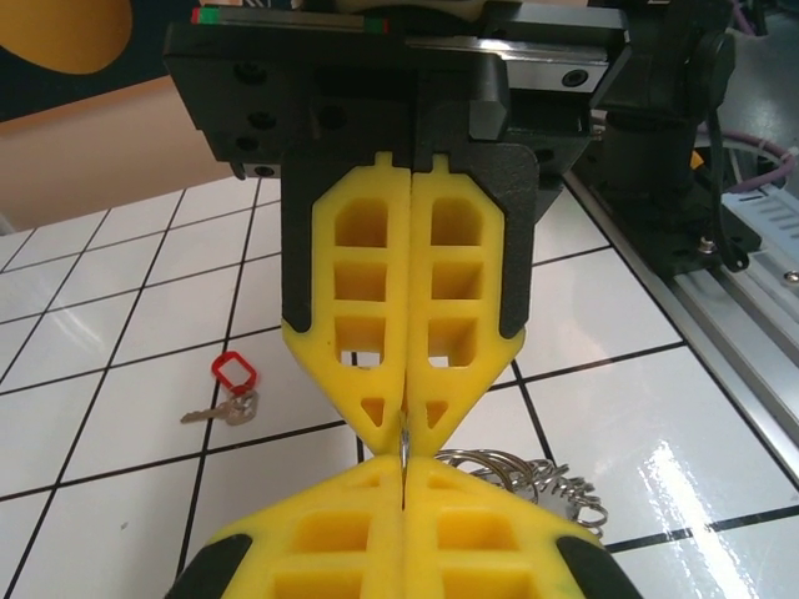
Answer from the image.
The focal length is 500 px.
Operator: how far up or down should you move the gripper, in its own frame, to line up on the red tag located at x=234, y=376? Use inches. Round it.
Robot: Go 5 in down.
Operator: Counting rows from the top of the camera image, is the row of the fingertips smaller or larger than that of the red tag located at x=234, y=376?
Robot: The row number is larger for the fingertips.
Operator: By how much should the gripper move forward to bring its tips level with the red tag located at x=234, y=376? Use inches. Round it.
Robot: Close to 9 in.
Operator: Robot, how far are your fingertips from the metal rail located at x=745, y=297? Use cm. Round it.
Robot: 30 cm away.
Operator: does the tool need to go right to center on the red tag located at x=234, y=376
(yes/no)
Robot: no
